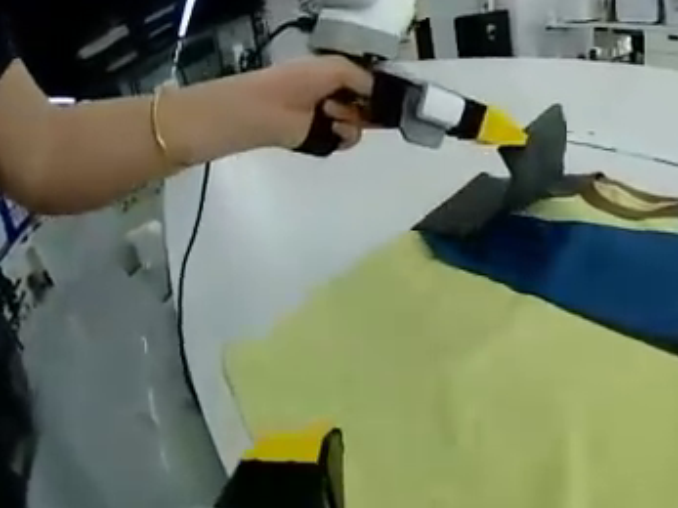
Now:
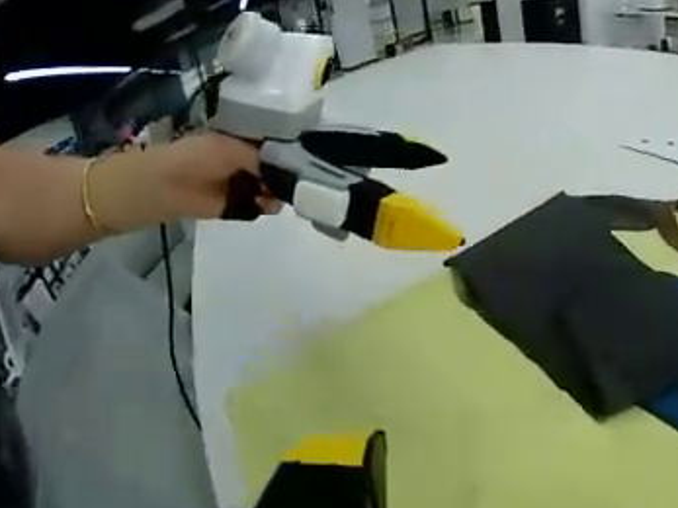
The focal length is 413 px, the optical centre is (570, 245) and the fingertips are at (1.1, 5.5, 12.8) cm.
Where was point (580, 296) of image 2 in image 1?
[520, 242]
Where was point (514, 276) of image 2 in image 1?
[466, 232]
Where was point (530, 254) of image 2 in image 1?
[477, 215]
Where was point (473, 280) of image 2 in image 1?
[433, 239]
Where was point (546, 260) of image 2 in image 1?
[490, 218]
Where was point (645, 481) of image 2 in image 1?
[585, 364]
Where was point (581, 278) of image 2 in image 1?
[520, 229]
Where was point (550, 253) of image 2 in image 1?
[493, 213]
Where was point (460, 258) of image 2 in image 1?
[422, 224]
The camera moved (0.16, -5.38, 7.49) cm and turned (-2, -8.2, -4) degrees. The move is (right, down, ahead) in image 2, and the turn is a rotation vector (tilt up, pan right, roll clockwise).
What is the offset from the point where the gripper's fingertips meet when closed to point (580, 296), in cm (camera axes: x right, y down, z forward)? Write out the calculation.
Same point in image 1: (520, 242)
Lens distortion: small
Corrected for the turn = (520, 242) rotated by (2, 8.2, 4) degrees = (580, 226)
Shift in y = 226 - 296 = -70 px
Pixels from centre = 226 - 245 = -19 px
Depth = (focal length × move down - pixels from centre × move ahead) / shift = (413 × (-5.38) - (-19) × 7.49) / (-70) = (-2221.94 - (-142.31)) / (-70) = -2079.63 / (-70) = 29.7 cm
Right of the camera = (x - centre x) × depth / focal length = (580 - 570) × 29.7 / 413 = 0.7 cm
Down from the camera = (y - centre y) × depth / focal length = (296 - 245) × 29.7 / 413 = 3.7 cm
Offset = (right, down, depth) - fingertips = (0.7, 3.7, 29.7) - (1.1, 5.5, 12.8) = (-0.4, -1.8, 16.9) cm
Would closing now pinch that exact spot? no
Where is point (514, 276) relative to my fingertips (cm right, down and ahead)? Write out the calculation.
Same point in image 1: (466, 232)
Lens distortion: small
Corrected for the turn = (466, 232) rotated by (2, 8.2, 4) degrees = (529, 213)
Shift in y = 213 - 276 = -63 px
Pixels from centre = 213 - 245 = -32 px
Depth = (focal length × move down - pixels from centre × move ahead) / shift = (413 × (-5.38) - (-32) × 7.49) / (-63) = (-2221.94 - (-239.68)) / (-63) = -1982.26 / (-63) = 31.5 cm
Right of the camera = (x - centre x) × depth / focal length = (514 - 570) × 31.5 / 413 = -4.3 cm
Down from the camera = (y - centre y) × depth / focal length = (276 - 245) × 31.5 / 413 = 2.4 cm
Offset = (right, down, depth) - fingertips = (-4.3, 2.4, 31.5) - (1.1, 5.5, 12.8) = (-5.4, -3.1, 18.7) cm
Would closing now pinch that exact spot? no
